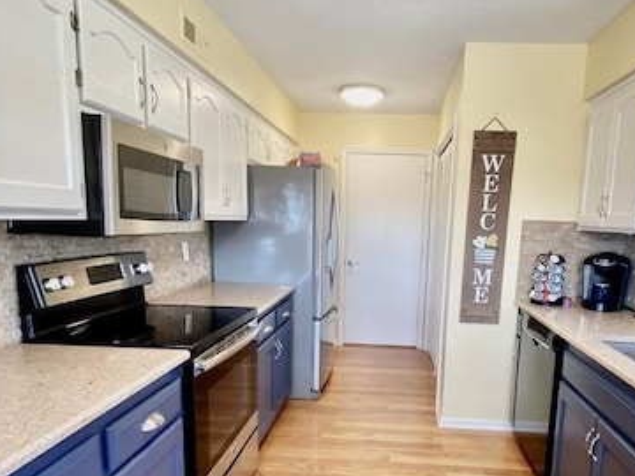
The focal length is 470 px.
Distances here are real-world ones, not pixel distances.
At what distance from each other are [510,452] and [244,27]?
9.90ft

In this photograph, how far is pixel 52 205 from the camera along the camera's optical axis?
1.52 metres

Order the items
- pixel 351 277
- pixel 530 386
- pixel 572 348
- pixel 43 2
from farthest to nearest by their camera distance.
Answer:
pixel 351 277 → pixel 530 386 → pixel 572 348 → pixel 43 2

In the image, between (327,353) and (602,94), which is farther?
(327,353)

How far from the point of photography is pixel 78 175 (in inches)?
64.8

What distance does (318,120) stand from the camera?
16.7 ft

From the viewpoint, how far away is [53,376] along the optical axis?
4.51 ft

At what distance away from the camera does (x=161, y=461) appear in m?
1.49

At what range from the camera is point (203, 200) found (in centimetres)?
262

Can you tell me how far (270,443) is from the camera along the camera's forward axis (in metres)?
2.79

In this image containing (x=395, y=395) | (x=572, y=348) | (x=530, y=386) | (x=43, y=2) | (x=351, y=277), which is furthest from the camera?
(x=351, y=277)

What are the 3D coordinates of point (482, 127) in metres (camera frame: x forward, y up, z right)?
(2.89, 0.66, 1.04)

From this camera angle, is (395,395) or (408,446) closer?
(408,446)

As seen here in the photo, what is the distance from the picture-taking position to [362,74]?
3.70 m

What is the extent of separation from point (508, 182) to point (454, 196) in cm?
35

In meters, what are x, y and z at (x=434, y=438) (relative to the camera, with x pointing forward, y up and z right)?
(2.80, -1.30, 0.77)

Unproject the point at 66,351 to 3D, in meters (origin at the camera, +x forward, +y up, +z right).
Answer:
(1.62, -0.39, -0.82)

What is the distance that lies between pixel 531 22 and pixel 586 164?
86cm

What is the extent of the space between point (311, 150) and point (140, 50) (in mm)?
3042

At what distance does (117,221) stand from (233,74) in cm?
170

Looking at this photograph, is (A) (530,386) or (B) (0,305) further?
(A) (530,386)

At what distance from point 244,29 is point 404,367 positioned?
3.02 metres

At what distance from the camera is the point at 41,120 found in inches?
59.9
